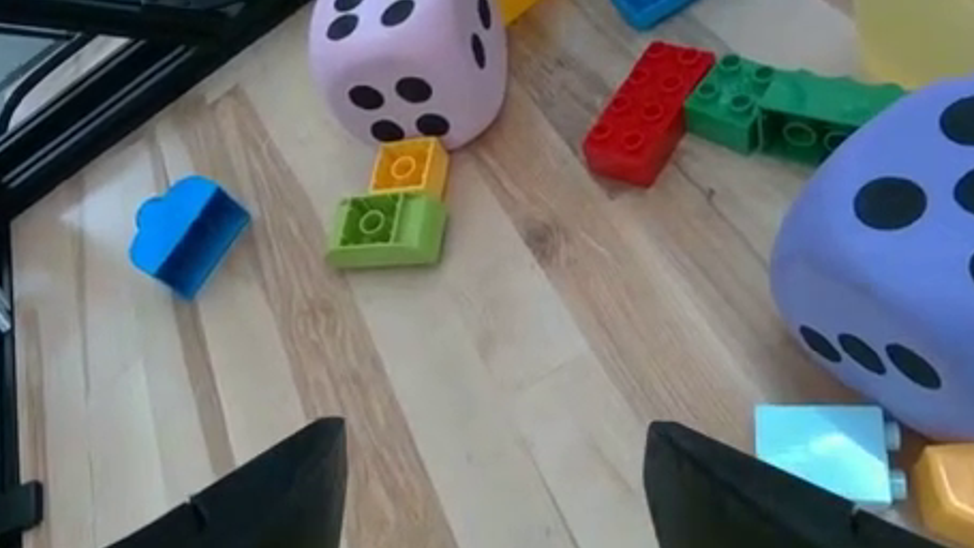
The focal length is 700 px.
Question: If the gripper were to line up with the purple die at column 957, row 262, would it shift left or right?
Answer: right

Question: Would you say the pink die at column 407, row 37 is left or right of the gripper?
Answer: left

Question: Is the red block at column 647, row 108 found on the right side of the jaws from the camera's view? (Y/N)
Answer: Y

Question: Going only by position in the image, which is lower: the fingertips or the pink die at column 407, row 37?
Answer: the fingertips

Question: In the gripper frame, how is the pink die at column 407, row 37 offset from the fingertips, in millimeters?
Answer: 23mm left, then 69mm up, then 237mm forward

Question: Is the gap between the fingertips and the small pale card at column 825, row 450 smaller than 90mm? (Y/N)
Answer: N

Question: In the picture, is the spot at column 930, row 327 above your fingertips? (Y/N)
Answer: Y

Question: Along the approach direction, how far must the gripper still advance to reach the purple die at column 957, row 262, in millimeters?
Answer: about 76mm

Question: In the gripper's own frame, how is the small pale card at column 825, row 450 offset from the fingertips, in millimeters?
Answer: 117mm right, then 61mm down, then 103mm forward

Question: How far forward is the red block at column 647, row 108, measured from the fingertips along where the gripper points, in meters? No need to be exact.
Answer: about 0.23m

